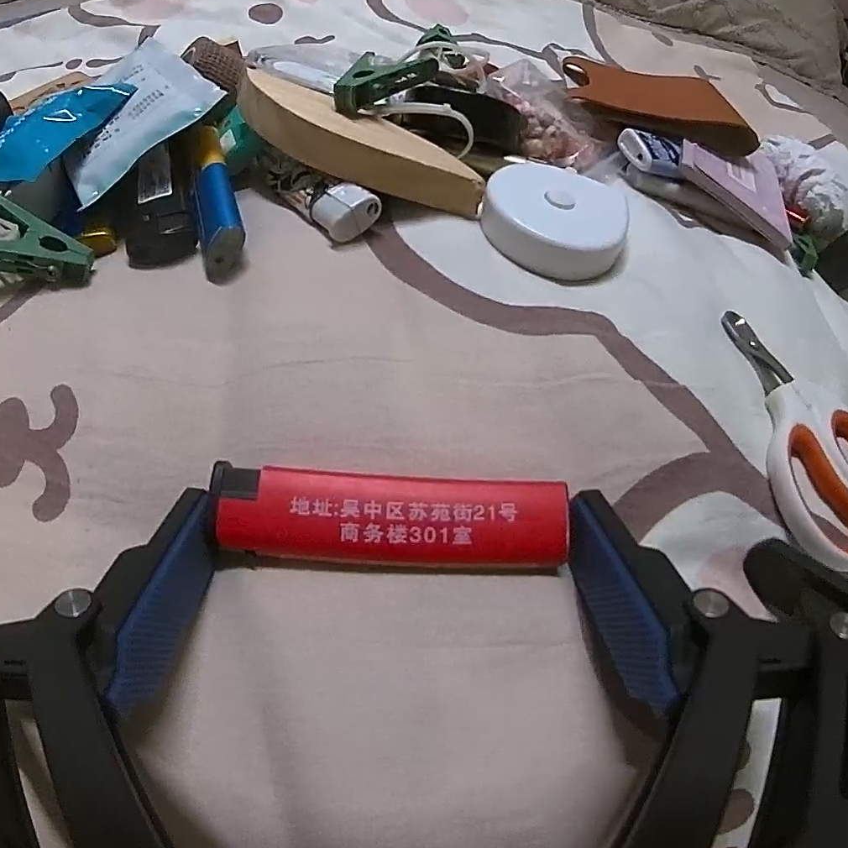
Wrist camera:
Q1. Which way should the camera pan to bring the blue tube to the middle of the frame: left or right?
(1) left (2) right
A1. 1

Q2. Cutting the print down the middle and keeping only the right piece, would you still have most of the blue tube?
(1) yes (2) no
A2. 2

Q3. To get the blue tube sharp after focusing on the red lighter, would the focus have to move closer in?
(1) no (2) yes
A3. 1

Q4. Would a person facing the camera need to reach to their right to get the white round case @ [555, 220]?
(1) no (2) yes
A4. 1

Q5. Would shoving the white round case @ [555, 220] leftward bring it closer to the middle of the picture?
(1) yes (2) no
A5. 1

